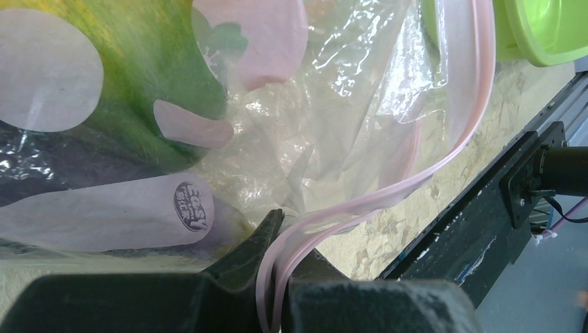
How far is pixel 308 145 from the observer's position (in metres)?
0.196

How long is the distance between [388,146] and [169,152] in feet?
0.509

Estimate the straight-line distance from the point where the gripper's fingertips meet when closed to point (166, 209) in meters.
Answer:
0.053

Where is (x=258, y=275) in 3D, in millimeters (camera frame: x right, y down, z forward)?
(-10, 27, 73)

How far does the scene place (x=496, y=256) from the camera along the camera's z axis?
347mm

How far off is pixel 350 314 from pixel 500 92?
1.355 ft

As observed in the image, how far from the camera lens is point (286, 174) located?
0.187 m

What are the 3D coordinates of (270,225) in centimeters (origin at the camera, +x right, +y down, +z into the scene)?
(-1.1, 2.3, 11.9)

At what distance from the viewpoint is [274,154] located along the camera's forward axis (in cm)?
18.4

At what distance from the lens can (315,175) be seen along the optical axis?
19.9cm

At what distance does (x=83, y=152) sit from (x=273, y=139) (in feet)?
0.318

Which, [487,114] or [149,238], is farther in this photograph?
[487,114]

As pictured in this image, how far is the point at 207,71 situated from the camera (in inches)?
6.06

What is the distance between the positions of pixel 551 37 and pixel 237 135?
44.0 centimetres

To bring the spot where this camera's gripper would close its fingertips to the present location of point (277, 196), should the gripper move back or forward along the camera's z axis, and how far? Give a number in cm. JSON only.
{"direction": "forward", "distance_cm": 3.5}

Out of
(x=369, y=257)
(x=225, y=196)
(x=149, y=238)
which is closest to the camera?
(x=149, y=238)

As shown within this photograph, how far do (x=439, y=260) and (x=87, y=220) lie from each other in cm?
28.5

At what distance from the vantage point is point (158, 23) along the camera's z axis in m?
0.135

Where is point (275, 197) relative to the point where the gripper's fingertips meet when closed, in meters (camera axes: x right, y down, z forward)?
(-0.006, -0.006, 0.034)

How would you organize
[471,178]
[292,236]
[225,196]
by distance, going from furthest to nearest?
1. [471,178]
2. [225,196]
3. [292,236]

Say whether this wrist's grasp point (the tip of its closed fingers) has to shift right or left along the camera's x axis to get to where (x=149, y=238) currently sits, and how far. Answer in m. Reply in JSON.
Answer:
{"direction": "left", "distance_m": 0.056}

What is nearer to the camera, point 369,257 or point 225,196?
point 225,196

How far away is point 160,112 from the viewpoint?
0.464 ft

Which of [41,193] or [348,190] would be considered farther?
[348,190]

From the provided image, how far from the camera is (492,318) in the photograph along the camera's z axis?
346mm

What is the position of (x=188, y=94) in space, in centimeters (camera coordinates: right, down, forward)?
(-5.5, -3.6, 14.9)

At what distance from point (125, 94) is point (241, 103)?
59 mm
